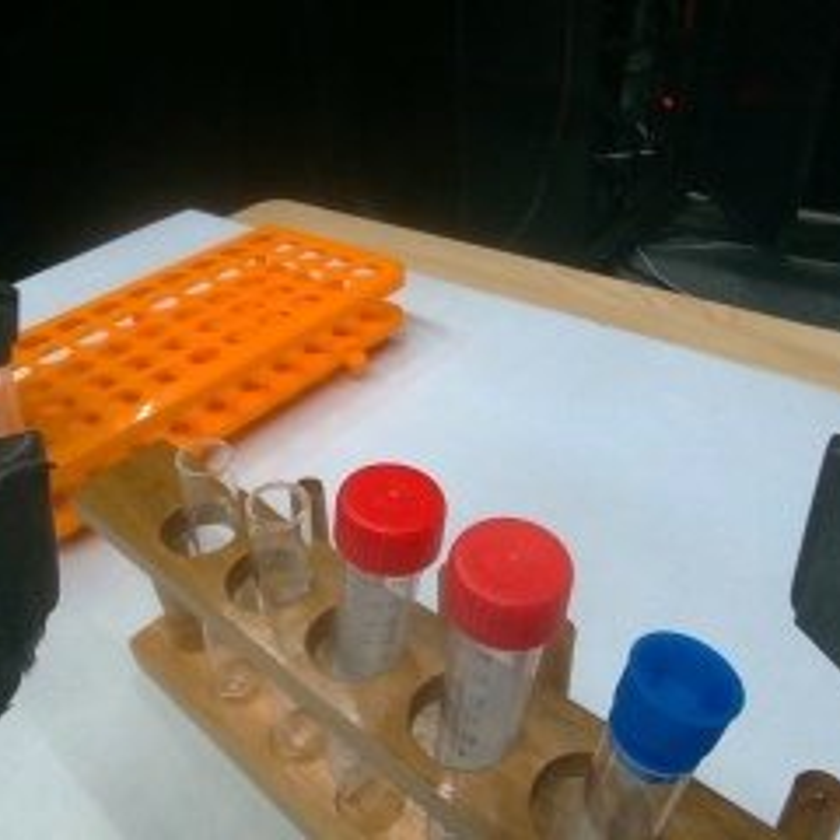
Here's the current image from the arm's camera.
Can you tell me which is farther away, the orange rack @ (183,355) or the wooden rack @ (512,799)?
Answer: It would be the orange rack.
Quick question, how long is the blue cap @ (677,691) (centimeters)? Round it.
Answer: Best guess, 2cm.
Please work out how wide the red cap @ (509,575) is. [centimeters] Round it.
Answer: Something like 2cm.
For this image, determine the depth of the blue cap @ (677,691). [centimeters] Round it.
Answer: Close to 11cm.
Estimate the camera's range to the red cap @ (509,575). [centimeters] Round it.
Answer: Approximately 12cm.
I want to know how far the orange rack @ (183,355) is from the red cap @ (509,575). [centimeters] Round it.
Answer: I get 27cm.
